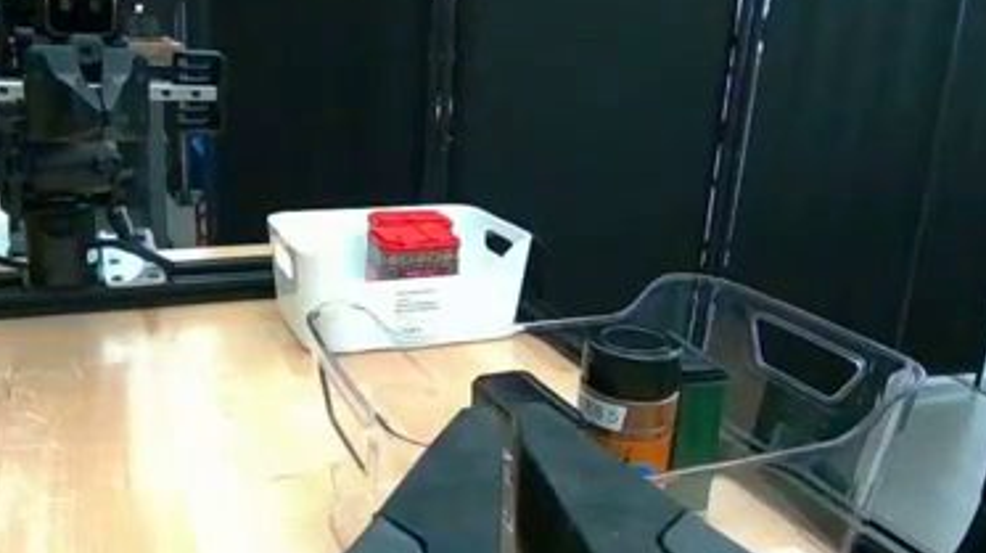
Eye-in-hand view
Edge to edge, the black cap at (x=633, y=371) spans 4.1 cm.
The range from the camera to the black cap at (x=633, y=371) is 37.2 cm.
